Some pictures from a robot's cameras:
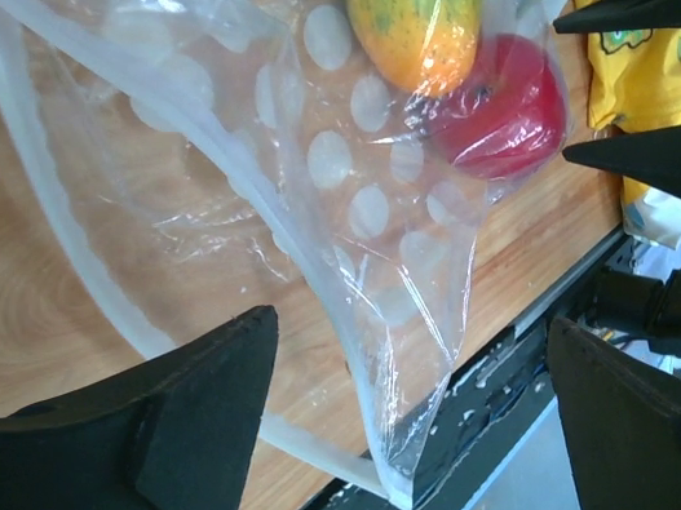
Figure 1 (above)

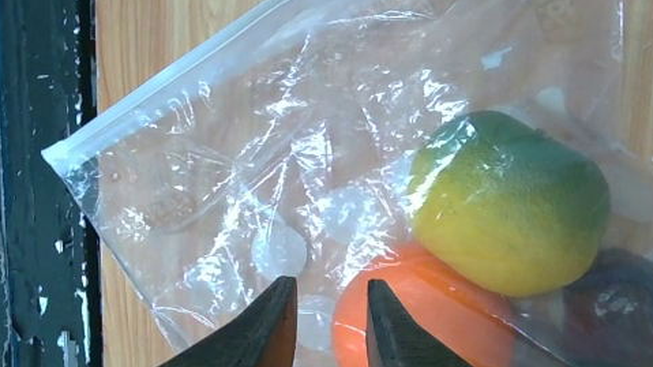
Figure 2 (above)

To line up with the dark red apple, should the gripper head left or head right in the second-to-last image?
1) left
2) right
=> 2
